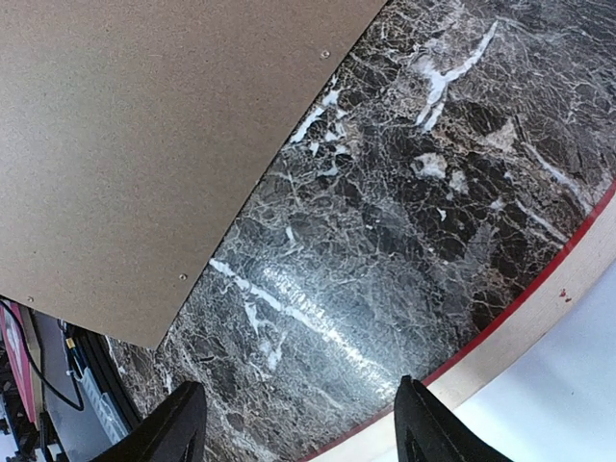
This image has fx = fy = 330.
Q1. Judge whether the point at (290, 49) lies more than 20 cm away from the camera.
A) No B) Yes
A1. A)

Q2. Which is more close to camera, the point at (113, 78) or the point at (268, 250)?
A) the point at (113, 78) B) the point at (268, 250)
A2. A)

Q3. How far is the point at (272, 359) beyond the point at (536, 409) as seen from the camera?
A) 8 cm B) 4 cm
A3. A)

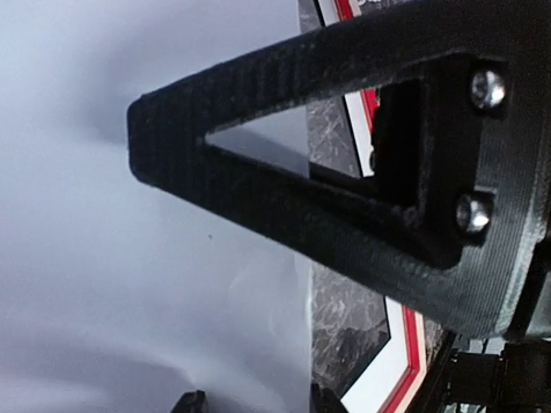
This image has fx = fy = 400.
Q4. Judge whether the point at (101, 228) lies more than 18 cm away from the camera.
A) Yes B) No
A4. B)

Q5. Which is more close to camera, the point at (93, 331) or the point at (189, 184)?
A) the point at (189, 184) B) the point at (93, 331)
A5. A)

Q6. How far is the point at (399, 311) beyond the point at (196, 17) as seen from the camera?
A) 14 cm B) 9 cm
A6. A)

